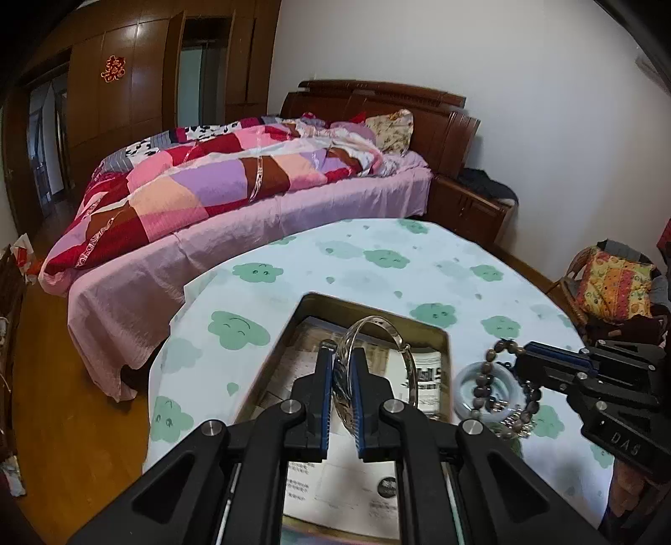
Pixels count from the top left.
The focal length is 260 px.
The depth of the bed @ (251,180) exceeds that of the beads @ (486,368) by 56.8 centimetres.
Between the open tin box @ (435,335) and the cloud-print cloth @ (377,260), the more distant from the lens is the cloud-print cloth.
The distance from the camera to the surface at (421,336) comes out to 25.3 centimetres.
